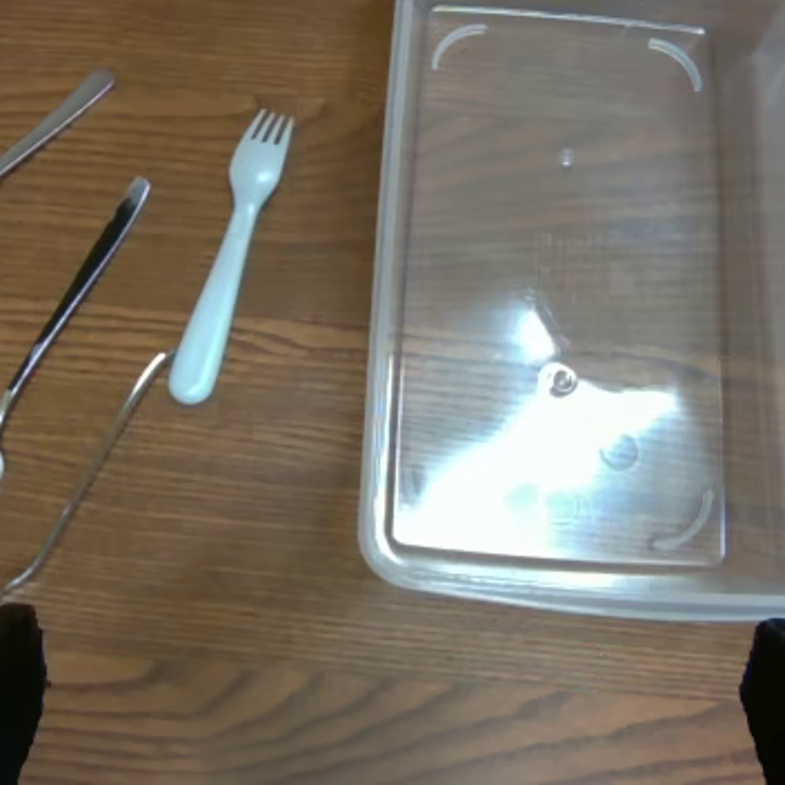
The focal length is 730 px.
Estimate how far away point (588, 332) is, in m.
0.360
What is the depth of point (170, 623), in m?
0.323
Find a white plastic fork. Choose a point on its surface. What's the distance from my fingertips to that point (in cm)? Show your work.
Where the fingertips would meet: pixel (392, 643), depth ≈ 9.5 cm
White plastic fork: pixel (254, 172), depth ≈ 36.6 cm
Ahead = object depth - fingertip depth = 36.6 - 9.5 = 27.1 cm
Right of the fingertips ≈ -7.3 cm
Down from the fingertips ≈ -14.3 cm
Total distance = √(ahead² + right² + down²) = √(27.1² + (-7.3)² + (-14.3)²) = 31.5 cm
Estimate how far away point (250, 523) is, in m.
0.334
